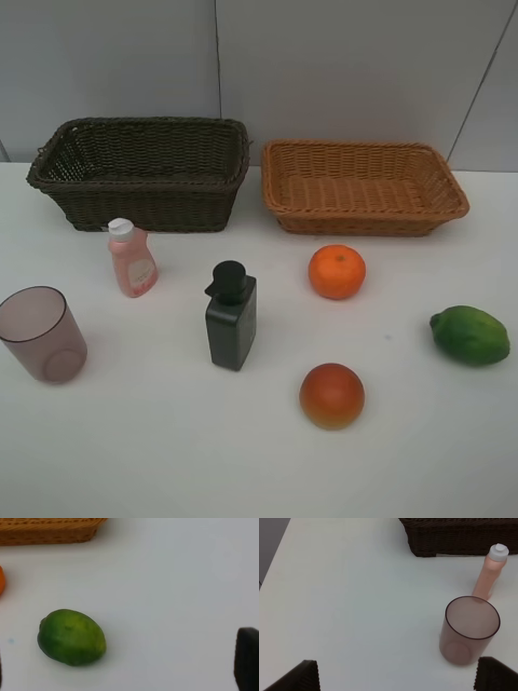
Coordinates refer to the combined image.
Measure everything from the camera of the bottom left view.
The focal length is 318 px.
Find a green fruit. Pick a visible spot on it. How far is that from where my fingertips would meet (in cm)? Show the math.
Where the fingertips would meet: pixel (118, 648), depth: about 12.0 cm
Green fruit: pixel (72, 637), depth: about 36.1 cm
Ahead = object depth - fingertip depth = 36.1 - 12.0 = 24.1 cm
Right of the fingertips: about -4.3 cm
Down from the fingertips: about 5.0 cm
Straight-line distance = sqrt(ahead^2 + right^2 + down^2) = sqrt(24.1^2 + (-4.3)^2 + 5.0^2) = 25.0 cm
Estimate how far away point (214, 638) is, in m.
0.420
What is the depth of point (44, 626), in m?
0.378
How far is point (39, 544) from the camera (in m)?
0.554
